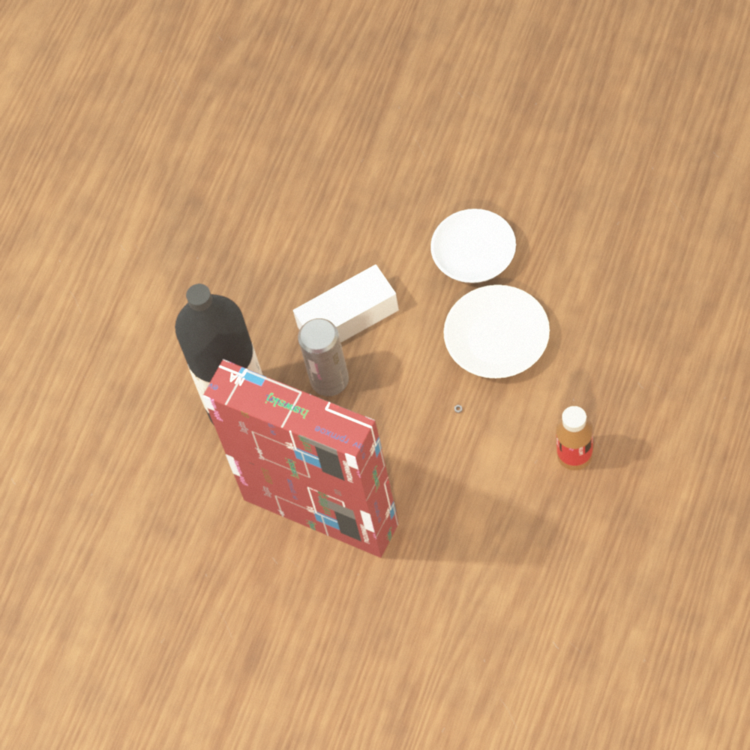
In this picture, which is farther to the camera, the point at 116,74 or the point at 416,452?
the point at 116,74

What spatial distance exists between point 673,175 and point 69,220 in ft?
2.862

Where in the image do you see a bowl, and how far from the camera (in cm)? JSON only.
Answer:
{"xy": [473, 245], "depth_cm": 272.4}

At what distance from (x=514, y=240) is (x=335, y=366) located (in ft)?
1.065

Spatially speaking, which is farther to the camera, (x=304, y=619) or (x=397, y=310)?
(x=397, y=310)

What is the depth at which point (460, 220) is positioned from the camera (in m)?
2.728

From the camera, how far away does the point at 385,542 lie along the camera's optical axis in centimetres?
251.6

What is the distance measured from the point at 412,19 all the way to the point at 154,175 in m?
0.458

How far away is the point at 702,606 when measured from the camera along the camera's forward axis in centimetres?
245.5

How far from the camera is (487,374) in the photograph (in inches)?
102.70

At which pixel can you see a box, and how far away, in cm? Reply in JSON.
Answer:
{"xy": [304, 457], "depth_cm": 232.9}

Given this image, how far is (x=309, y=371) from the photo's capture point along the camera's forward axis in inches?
102.06

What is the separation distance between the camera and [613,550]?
2500 mm

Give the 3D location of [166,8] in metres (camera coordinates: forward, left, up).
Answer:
(2.974, 0.321, 0.562)

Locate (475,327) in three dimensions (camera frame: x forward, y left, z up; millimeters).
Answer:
(2664, -138, 65)

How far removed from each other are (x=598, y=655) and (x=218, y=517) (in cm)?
53.4

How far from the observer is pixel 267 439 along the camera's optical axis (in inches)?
91.88

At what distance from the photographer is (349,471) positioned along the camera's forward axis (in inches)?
90.42

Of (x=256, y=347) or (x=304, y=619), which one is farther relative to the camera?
(x=256, y=347)
